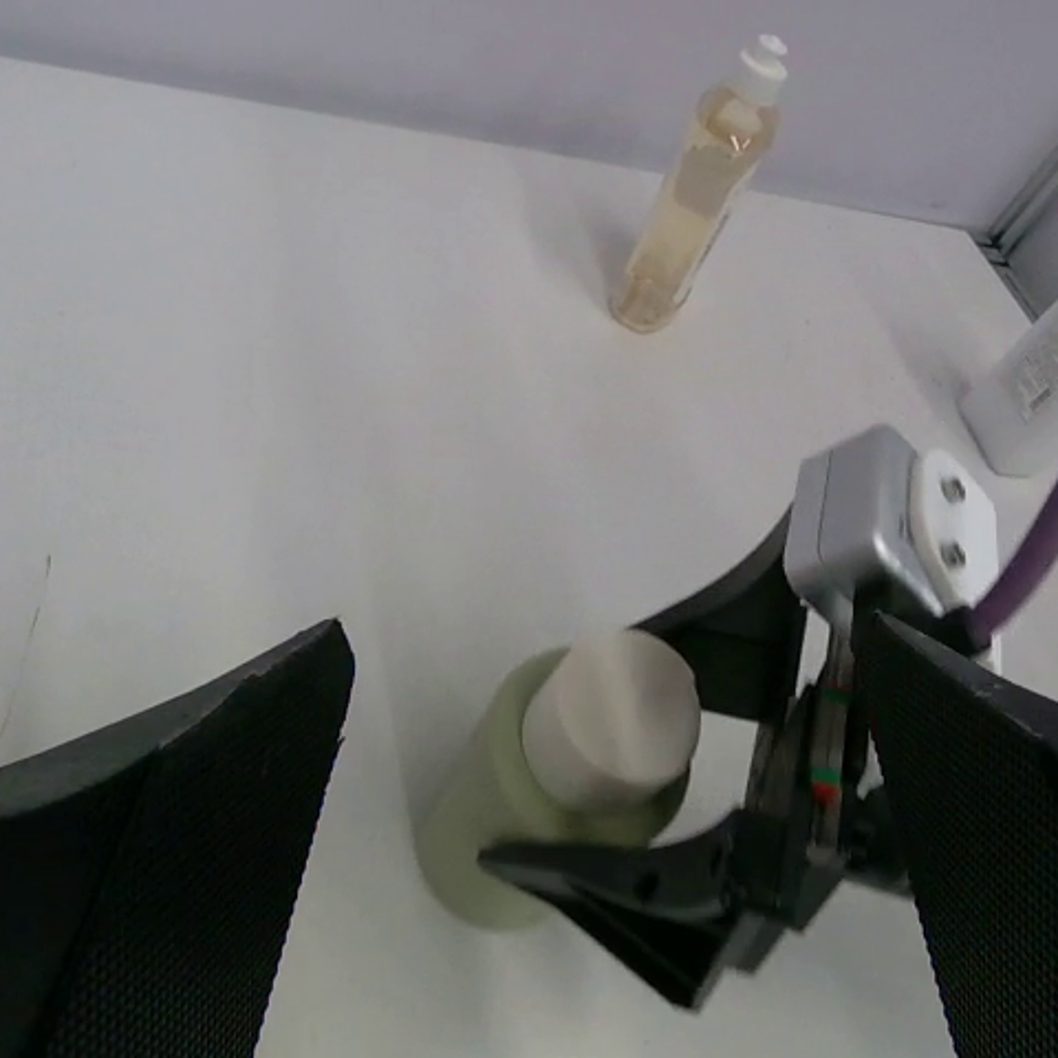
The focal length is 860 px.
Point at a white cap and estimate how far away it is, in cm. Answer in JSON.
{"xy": [613, 717], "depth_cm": 25.2}
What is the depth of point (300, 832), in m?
0.126
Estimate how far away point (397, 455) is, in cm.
46.5
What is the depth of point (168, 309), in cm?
46.5
